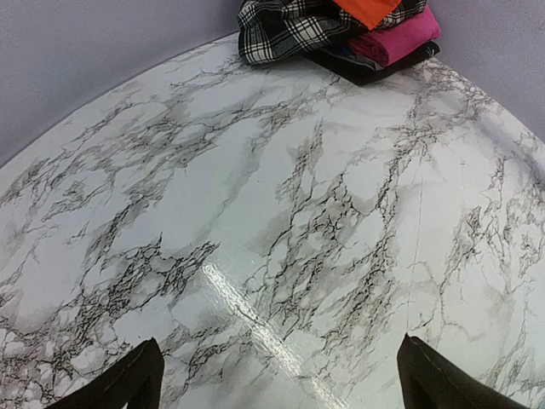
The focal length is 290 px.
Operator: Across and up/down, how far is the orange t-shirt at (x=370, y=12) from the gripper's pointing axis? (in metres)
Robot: It's 0.104 m to the right and 0.183 m up.
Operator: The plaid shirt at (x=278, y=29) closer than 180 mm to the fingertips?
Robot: no
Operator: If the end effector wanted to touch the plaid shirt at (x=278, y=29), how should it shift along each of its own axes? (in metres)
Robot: Using the gripper's own axes, the move from the fingertips to the plaid shirt at (x=278, y=29) is 0.001 m to the left, 0.168 m up and 0.341 m forward.
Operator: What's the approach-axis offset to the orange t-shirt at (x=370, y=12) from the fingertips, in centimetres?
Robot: 27.2 cm.
